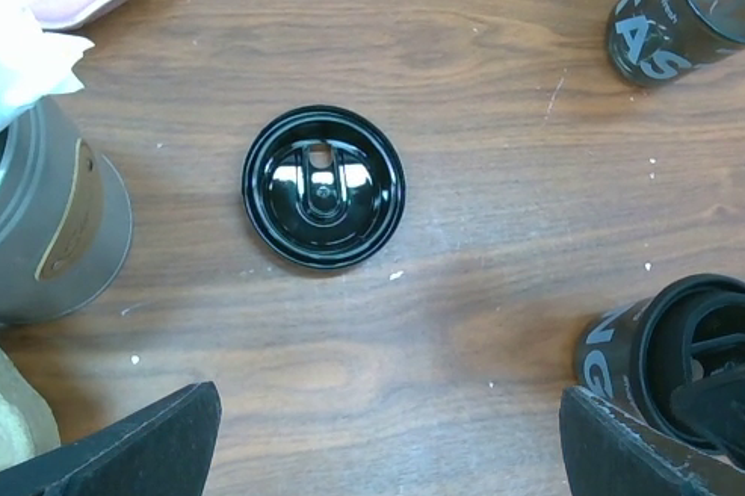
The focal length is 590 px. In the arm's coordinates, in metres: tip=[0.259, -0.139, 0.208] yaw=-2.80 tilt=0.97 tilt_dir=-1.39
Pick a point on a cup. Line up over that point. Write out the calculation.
Cup: at (670, 26)
Going straight down, the gripper lands at: (321, 383)
Error right in the image ≈ 0.184 m
Error up in the image ≈ 0.200 m
Image right, in the arm's axes = (cos(yaw), sin(yaw)) = (cos(-2.80), sin(-2.80)) = (-0.942, -0.335)
Image up, in the arm's axes = (-sin(yaw), cos(yaw)) = (0.335, -0.942)
Move = error right × image right + error up × image up = 0.184 × (-0.942, -0.335) + 0.200 × (0.335, -0.942) = (-0.106, -0.250) m
Target = tip + move = (0.259, -0.139) + (-0.106, -0.250) = (0.153, -0.389) m
Length of the move = √((-0.106)² + (-0.250)²) = 0.272 m
Lined up already (within 0.02 m)? 0.272 ≥ 0.02, so no
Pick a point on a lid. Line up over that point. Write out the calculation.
Lid: at (324, 186)
Going straight down, the gripper lands at: (321, 383)
Error right in the image ≈ -0.002 m
Error up in the image ≈ 0.111 m
Image right, in the arm's axes = (cos(yaw), sin(yaw)) = (cos(-2.80), sin(-2.80)) = (-0.942, -0.335)
Image up, in the arm's axes = (-sin(yaw), cos(yaw)) = (0.335, -0.942)
Move = error right × image right + error up × image up = -0.002 × (-0.942, -0.335) + 0.111 × (0.335, -0.942) = (0.039, -0.104) m
Target = tip + move = (0.259, -0.139) + (0.039, -0.104) = (0.298, -0.243) m
Length of the move = √(0.039² + (-0.104)²) = 0.111 m
Lined up already (within 0.02 m)? 0.111 ≥ 0.02, so no
